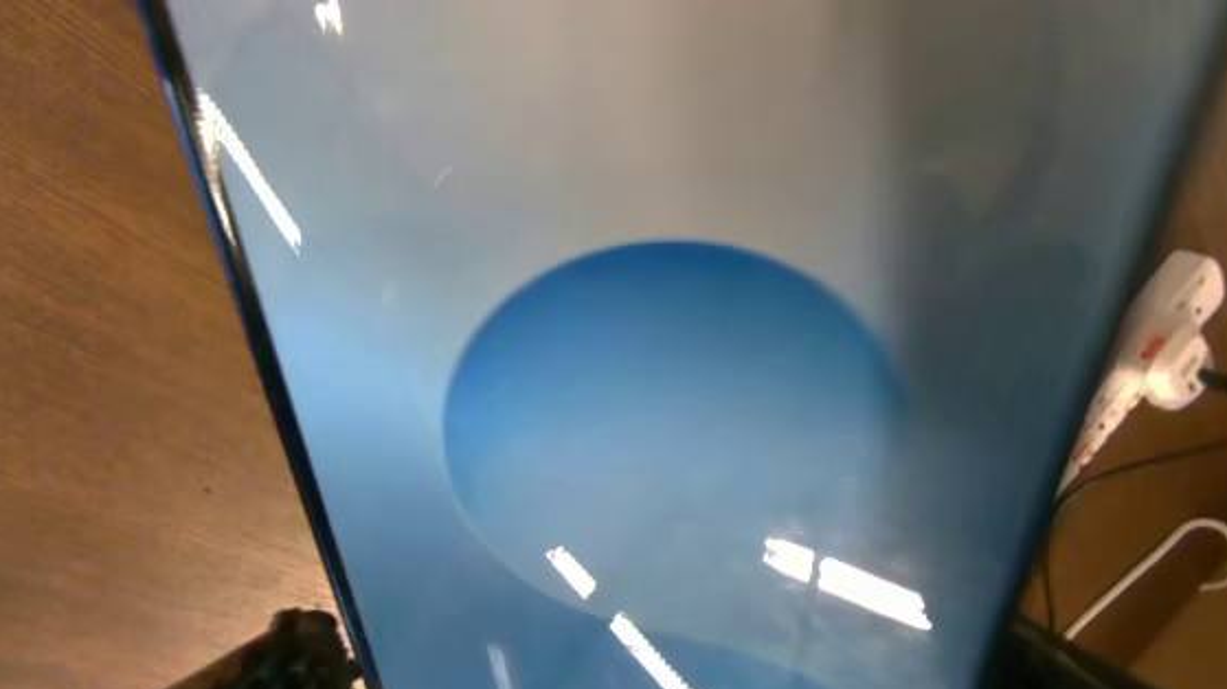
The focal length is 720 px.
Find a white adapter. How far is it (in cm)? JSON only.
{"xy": [1162, 349], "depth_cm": 48.7}
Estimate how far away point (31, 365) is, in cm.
25.6
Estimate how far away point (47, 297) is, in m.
0.250
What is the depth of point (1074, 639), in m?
0.718
